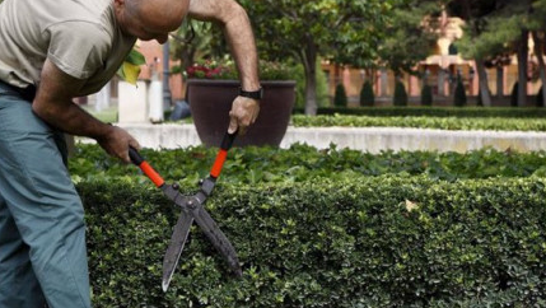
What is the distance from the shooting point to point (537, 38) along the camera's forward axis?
97.8ft

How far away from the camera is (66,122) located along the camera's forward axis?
10.0 ft

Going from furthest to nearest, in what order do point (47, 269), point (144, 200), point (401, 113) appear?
1. point (401, 113)
2. point (144, 200)
3. point (47, 269)

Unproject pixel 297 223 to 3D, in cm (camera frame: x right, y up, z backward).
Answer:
(11, -31, -359)

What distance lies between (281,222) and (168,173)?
1.05 m

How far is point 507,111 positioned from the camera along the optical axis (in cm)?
2325

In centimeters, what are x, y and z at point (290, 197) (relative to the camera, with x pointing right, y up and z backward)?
(8, -20, -358)

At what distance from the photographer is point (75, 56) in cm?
279

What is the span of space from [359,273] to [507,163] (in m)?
1.52

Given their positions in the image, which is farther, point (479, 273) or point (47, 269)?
point (479, 273)

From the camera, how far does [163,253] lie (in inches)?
140

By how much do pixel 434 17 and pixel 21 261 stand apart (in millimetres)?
26347

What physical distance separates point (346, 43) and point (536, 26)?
8188 mm

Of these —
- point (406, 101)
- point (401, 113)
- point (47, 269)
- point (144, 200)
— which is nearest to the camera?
point (47, 269)

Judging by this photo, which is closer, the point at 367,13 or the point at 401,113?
the point at 367,13

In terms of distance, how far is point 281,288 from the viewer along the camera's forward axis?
11.7ft

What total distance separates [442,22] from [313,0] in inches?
590

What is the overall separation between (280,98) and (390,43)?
1824 cm

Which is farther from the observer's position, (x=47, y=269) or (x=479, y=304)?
(x=479, y=304)

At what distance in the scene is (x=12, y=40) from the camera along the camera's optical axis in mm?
3052

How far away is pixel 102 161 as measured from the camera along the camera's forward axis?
5089 mm

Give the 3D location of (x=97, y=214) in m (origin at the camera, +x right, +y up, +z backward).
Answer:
(-0.79, -0.27, -3.64)

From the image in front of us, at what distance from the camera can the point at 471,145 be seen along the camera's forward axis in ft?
36.6
